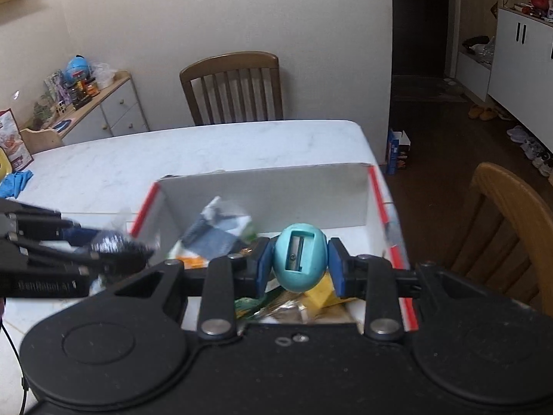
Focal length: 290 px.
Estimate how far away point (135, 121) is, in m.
1.268
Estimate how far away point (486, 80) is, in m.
2.040
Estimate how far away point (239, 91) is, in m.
1.256
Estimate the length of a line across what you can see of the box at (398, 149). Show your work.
Real size ≈ 21.8 cm
Edge pixels: (396, 169), (400, 131)
Size in the image = √((400 − 396)² + (169 − 131)²) = 38 px
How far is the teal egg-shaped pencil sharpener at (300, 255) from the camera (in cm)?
13.9
